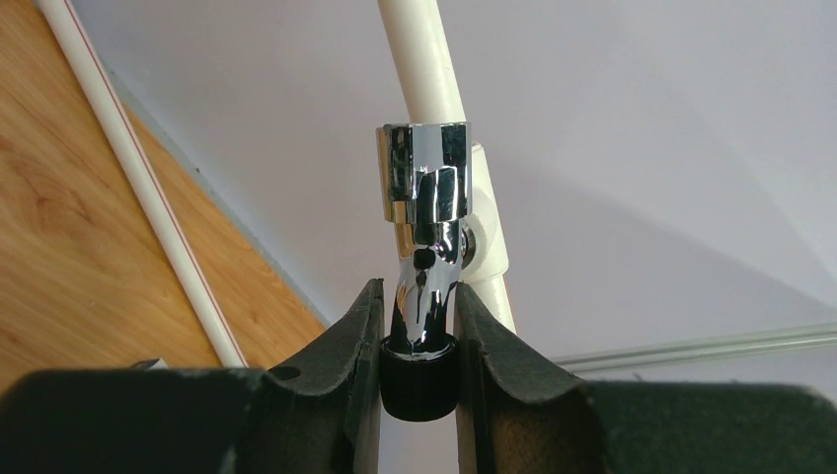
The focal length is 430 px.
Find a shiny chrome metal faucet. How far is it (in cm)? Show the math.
Position in the image: (422, 150)
Opposite edges: (424, 124), (430, 359)
Size in pixels = √((430 − 424)² + (359 − 124)²) = 235 px
Real size ≈ 6.3 cm
Depth = focal length × real size / size in pixels = 430 × 6.3 / 235 = 11.5 cm
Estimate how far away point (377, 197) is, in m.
0.605
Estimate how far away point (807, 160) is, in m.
0.539
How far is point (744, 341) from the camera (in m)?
0.798
